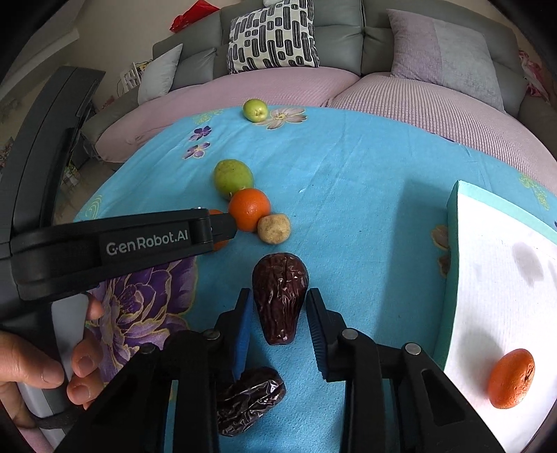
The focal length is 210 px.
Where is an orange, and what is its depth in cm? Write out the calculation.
Position in the image: (248, 205)
Edges: (236, 222), (262, 192)
Size in pixels = √((262 − 236)² + (222 − 192)²) = 40 px
Physical size ≈ 3.2 cm
Depth = focal length × physical size ÷ size in pixels = 210 × 3.2 ÷ 40 = 16.8 cm
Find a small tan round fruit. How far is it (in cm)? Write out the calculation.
Position in the image: (273, 228)
Edges: (257, 231), (290, 227)
Size in pixels = √((290 − 257)² + (231 − 227)²) = 33 px
Physical size ≈ 2.4 cm
Depth = focal length × physical size ÷ size in pixels = 210 × 2.4 ÷ 33 = 15.3 cm
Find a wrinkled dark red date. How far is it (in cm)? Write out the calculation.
Position in the image: (279, 277)
Edges: (278, 253), (285, 344)
Size in pixels = √((285 − 278)² + (344 − 253)²) = 91 px
Physical size ≈ 5.3 cm
Depth = focal length × physical size ÷ size in pixels = 210 × 5.3 ÷ 91 = 12.2 cm
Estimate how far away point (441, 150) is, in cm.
19.5
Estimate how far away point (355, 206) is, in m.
0.169
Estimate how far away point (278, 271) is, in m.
0.119
